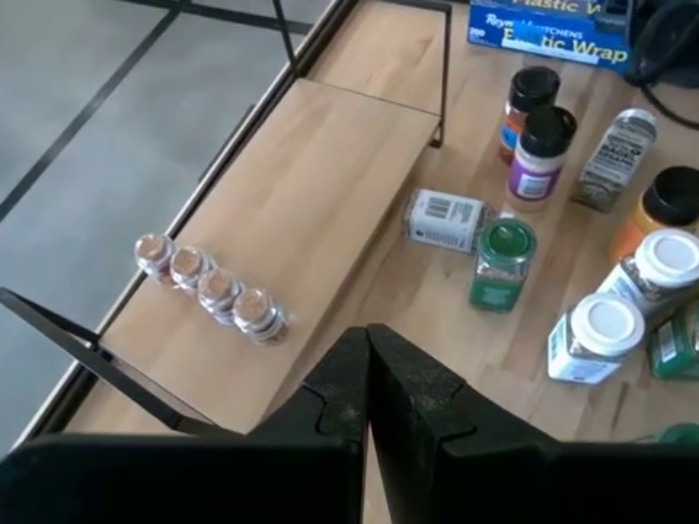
If the robot picked up the green-lidded jar @ (507, 248), which horizontal direction would it need to carry it to reach the white-capped spice jar @ (658, 271)?
Right

Does the green-lidded jar @ (507, 248) span more than 0.09 meters in width? (Y/N)
N

